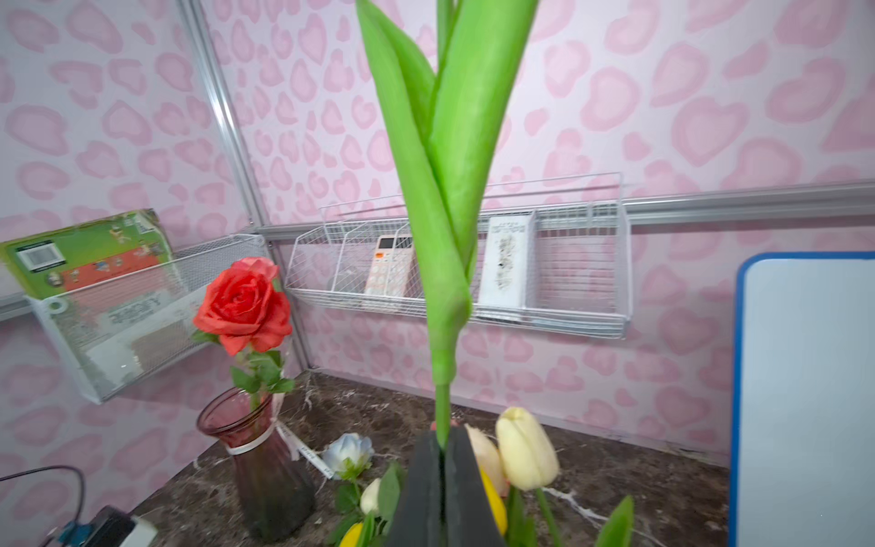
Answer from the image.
Operator: Where along the depth axis is the yellow tulip at <530, 462>, counting from the camera?
Robot: approximately 195 millimetres
Operator: narrower than 20 millimetres, the yellow tulip at <530, 462>?
Robot: no
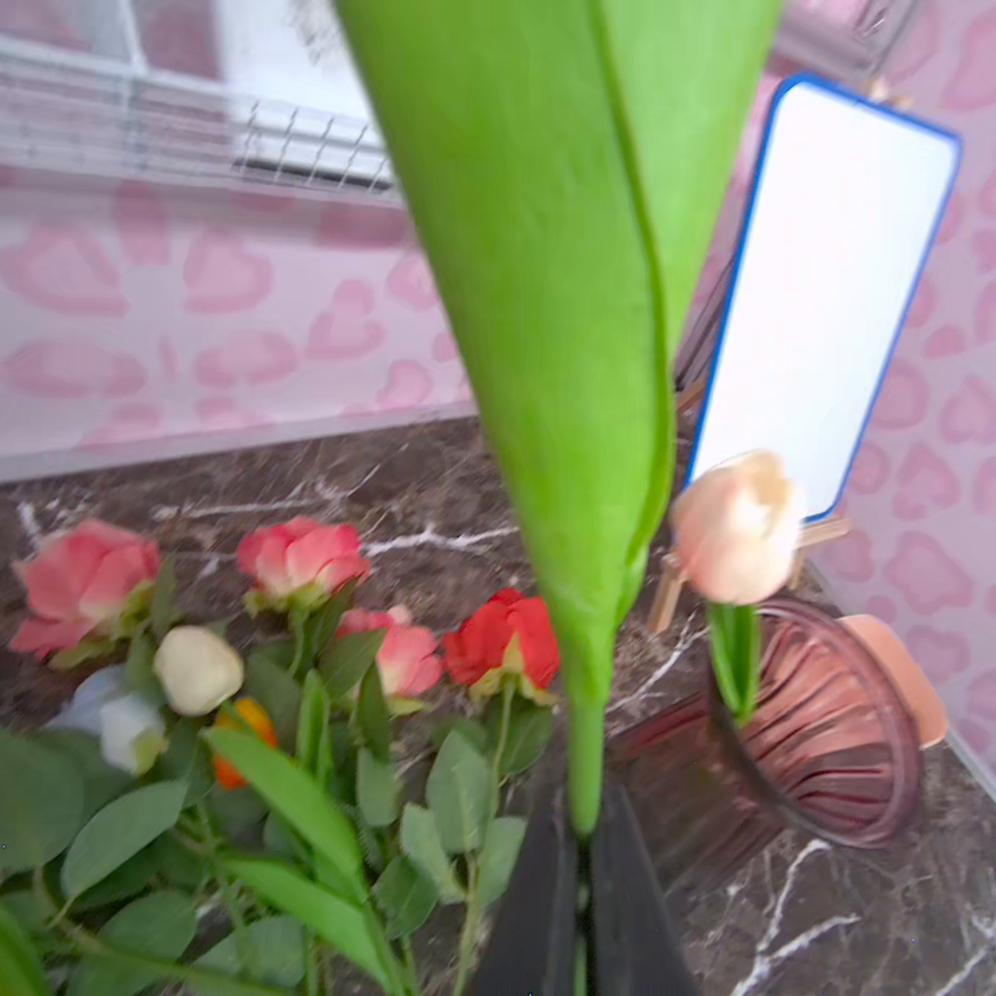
Operator: Where along the depth axis is the red rose at <514, 613>, counting from the camera?
Robot: approximately 384 millimetres
